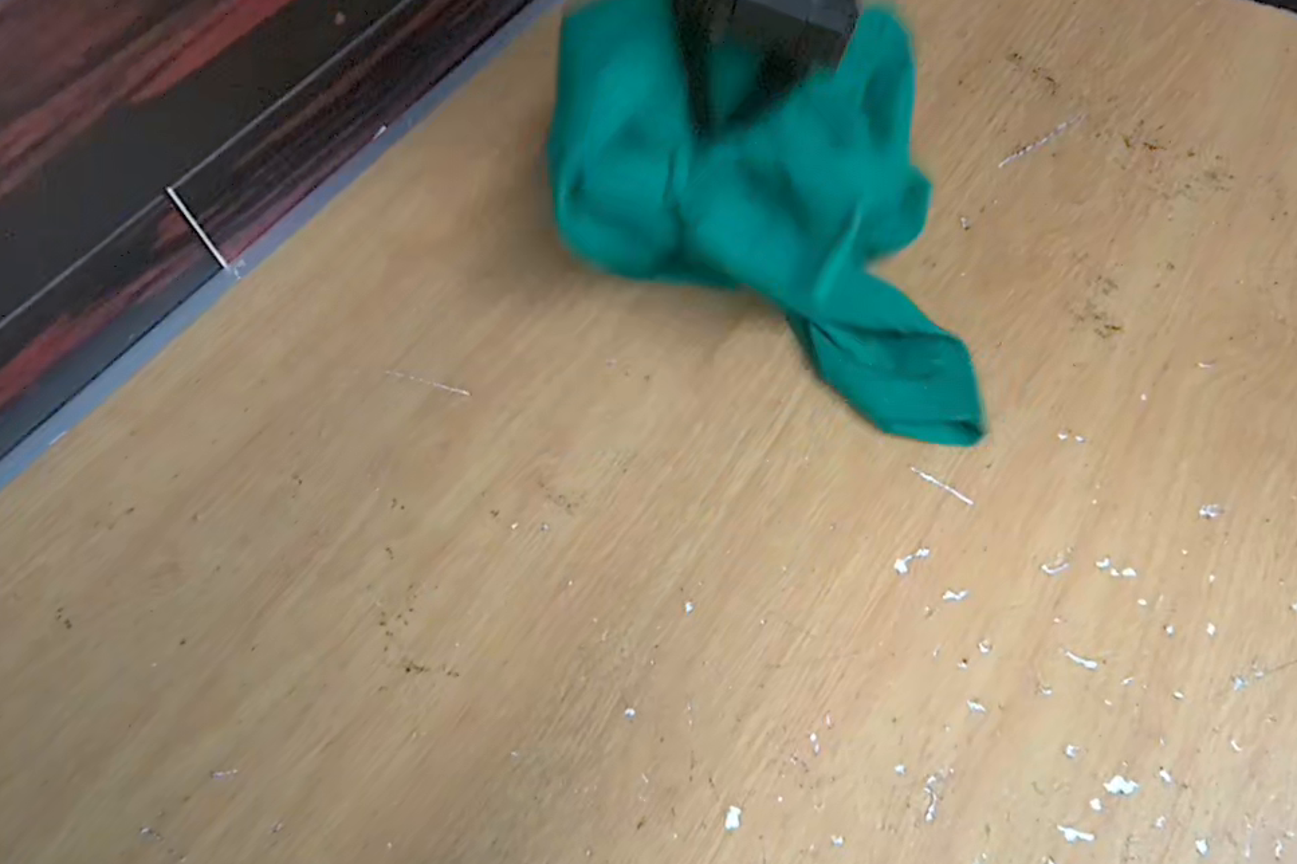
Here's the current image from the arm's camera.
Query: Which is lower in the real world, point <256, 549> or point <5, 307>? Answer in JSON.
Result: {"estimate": "point <256, 549>"}
